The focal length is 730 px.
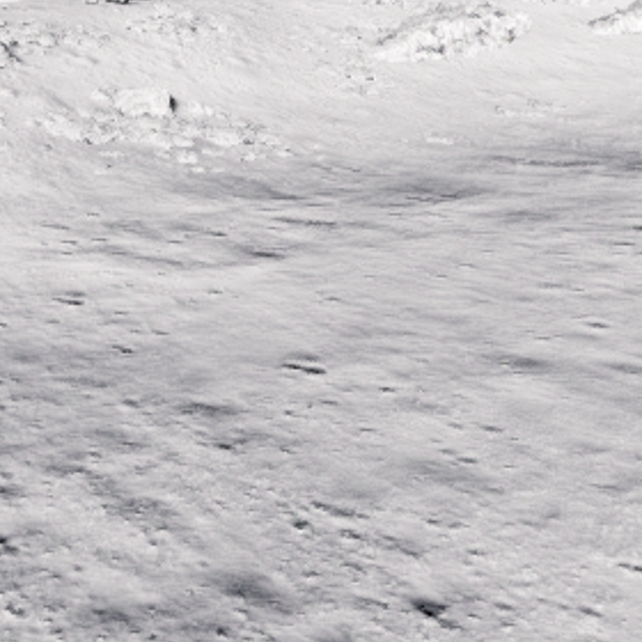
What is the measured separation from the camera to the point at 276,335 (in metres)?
16.2

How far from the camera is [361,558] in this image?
405 inches

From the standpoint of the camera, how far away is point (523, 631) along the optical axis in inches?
376

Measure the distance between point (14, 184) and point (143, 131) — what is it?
697cm

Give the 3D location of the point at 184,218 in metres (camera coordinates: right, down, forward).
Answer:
(-4.60, -3.42, 23.87)

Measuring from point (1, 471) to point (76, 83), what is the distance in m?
27.4

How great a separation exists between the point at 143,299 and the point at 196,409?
5.46 m

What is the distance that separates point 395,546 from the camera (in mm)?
10562

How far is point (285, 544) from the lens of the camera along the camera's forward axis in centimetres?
1037

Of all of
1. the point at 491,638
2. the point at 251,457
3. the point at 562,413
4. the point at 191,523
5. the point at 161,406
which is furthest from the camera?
the point at 562,413

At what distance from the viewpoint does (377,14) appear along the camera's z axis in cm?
5177

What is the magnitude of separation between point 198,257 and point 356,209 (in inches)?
271

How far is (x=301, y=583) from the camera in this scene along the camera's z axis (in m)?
9.76

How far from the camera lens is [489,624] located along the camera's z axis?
956cm

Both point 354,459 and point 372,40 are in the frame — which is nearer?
point 354,459

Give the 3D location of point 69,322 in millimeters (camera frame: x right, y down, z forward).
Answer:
(-5882, 28, 16420)

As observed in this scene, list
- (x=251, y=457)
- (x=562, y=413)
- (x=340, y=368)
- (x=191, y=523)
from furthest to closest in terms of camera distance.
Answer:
(x=340, y=368) → (x=562, y=413) → (x=251, y=457) → (x=191, y=523)

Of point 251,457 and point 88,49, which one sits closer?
point 251,457

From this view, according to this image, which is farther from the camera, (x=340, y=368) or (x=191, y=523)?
(x=340, y=368)

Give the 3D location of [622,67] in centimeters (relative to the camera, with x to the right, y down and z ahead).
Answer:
(1742, -1527, 4692)

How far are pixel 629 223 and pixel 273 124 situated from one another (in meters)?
16.5

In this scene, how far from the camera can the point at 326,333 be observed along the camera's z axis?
53.7 feet

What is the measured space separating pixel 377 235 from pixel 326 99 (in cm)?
1842
